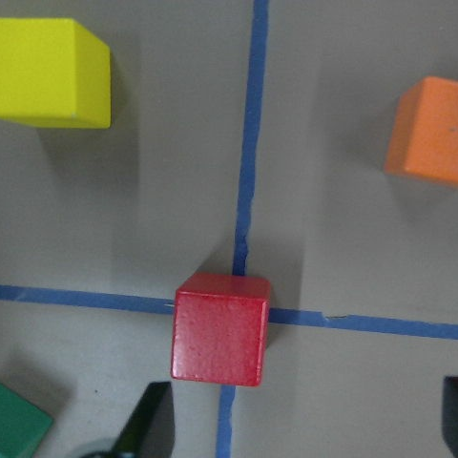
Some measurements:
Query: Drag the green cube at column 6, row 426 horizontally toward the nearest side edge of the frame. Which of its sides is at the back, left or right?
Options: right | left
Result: right
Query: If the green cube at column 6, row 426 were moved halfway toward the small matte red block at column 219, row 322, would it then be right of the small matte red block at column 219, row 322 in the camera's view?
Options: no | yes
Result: no
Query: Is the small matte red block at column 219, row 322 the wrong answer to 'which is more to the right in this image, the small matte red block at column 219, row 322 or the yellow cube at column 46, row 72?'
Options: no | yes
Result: no
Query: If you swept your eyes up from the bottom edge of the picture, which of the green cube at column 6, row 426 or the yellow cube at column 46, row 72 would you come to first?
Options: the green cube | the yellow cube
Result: the green cube
